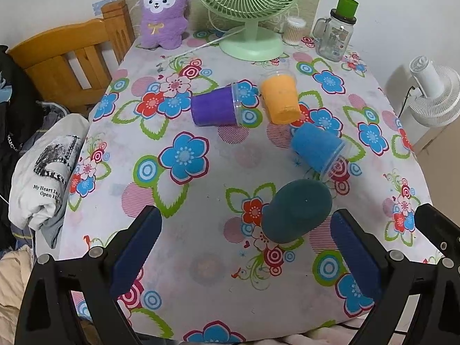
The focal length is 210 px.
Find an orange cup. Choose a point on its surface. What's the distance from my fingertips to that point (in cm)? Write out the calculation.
Where the fingertips would meet: at (243, 202), depth ≈ 13.1 cm
Orange cup: at (281, 100), depth ≈ 35.6 cm
Ahead = object depth - fingertip depth = 35.6 - 13.1 = 22.5 cm
Right of the fingertips ≈ 6.3 cm
Down from the fingertips ≈ -11.5 cm
Distance = sqrt(ahead^2 + right^2 + down^2) = sqrt(22.5^2 + 6.3^2 + (-11.5)^2) = 26.0 cm
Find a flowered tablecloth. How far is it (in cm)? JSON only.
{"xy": [208, 270], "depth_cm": 24.9}
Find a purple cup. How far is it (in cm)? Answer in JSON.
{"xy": [216, 108], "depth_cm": 33.1}
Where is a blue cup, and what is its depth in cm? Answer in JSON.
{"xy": [319, 150], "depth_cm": 30.0}
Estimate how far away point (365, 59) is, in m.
0.683
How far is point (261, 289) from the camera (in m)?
0.239
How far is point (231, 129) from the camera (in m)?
0.377
